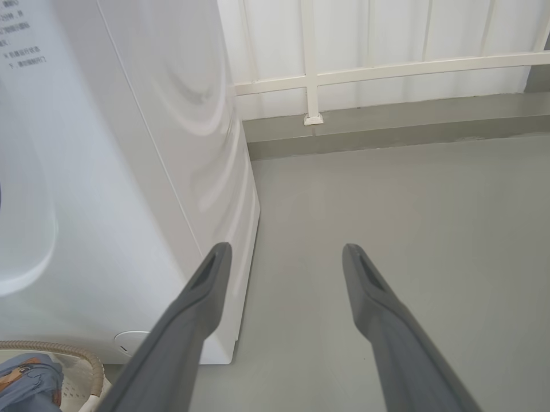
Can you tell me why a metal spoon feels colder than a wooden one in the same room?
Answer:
Metal conducts heat away from the hand faster than wood does, so it feels colder even at the same temperature.
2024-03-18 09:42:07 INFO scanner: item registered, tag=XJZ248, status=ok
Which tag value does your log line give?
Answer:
The tag is XJZ248.
Could you check if the spot at pixel (50,258) is closer to the camera than 0.18 m? (yes/no)
Answer:
No
The washing machine at (113,143) closer than the white railing at (427,63)? (yes/no)
Answer:
Yes
Work out how far the spot at pixel (98,253) is from the camera's viewpoint. I need it in m.
Answer:
0.290 m
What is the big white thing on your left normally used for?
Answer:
It is normally used for washing clothes.
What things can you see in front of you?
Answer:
I can see a white washing machine, a basket with blue cloth in it, a white railing, a low grey kerb and a grey floor.
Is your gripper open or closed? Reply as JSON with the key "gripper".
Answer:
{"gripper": "open"}
